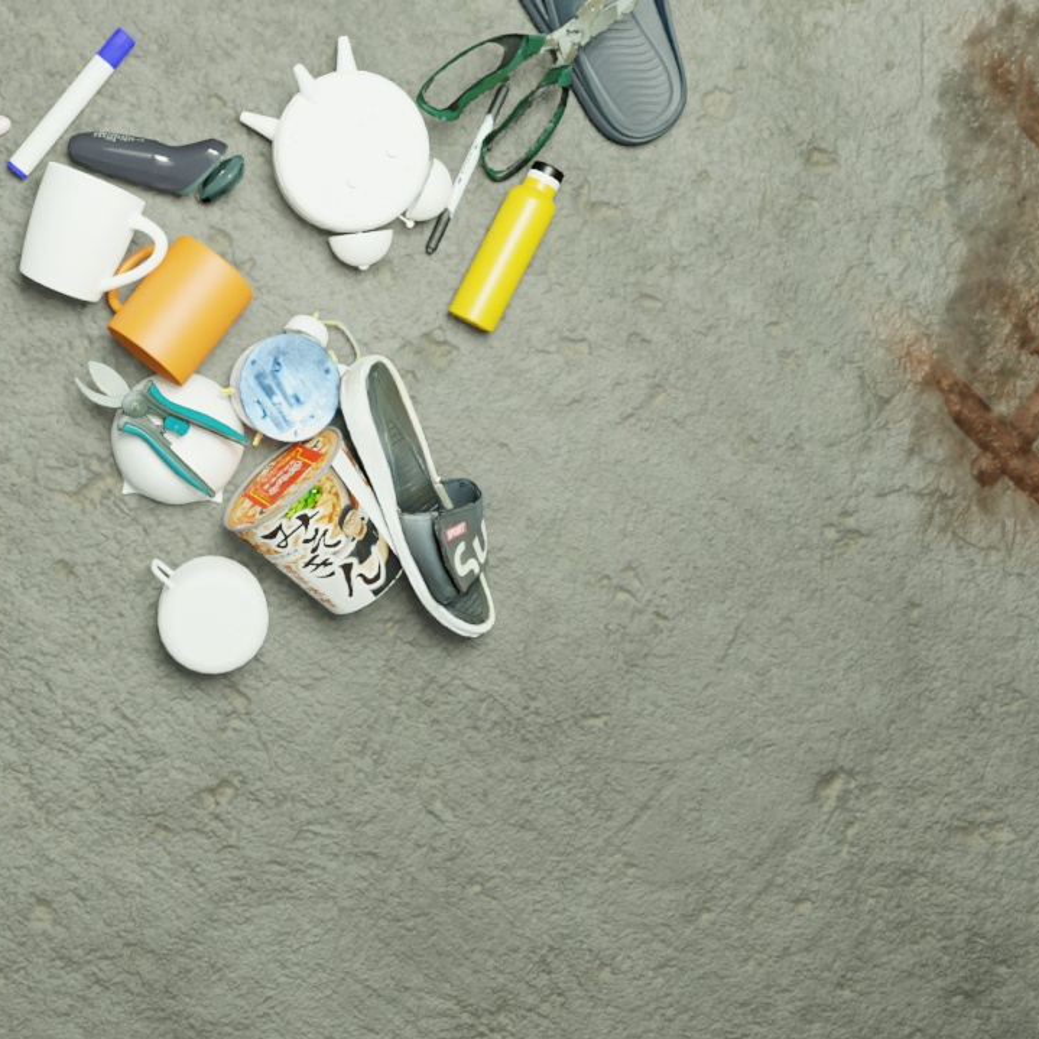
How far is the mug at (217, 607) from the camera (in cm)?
113.9
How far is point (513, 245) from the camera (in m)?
1.10
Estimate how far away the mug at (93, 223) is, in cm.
106.0
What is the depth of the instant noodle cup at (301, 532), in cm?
112.0
